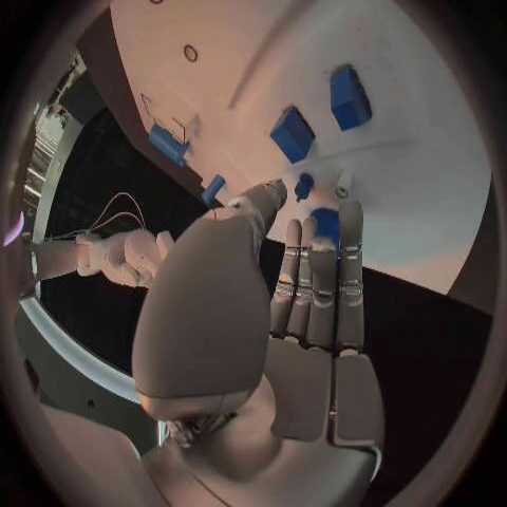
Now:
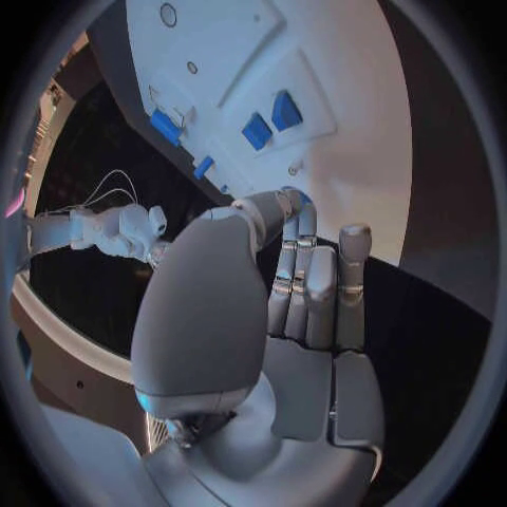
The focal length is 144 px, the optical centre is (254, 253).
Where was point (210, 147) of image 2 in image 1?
[221, 163]
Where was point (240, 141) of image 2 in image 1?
[261, 152]
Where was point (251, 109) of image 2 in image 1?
[283, 102]
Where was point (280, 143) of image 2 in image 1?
[326, 151]
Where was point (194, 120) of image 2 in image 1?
[199, 132]
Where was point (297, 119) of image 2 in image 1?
[366, 113]
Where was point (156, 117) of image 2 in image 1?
[155, 134]
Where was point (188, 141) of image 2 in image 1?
[194, 158]
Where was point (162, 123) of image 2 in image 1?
[162, 140]
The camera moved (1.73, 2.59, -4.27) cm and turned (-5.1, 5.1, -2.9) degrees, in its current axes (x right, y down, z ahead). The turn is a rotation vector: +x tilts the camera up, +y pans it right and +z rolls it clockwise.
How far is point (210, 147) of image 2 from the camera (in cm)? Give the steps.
In image 1: (221, 163)
Lens distortion: too large to triangulate
Depth by eye ≈ 21.3 cm
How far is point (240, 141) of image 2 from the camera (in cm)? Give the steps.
In image 1: (261, 152)
Lens distortion: too large to triangulate
Depth by eye ≈ 15.6 cm
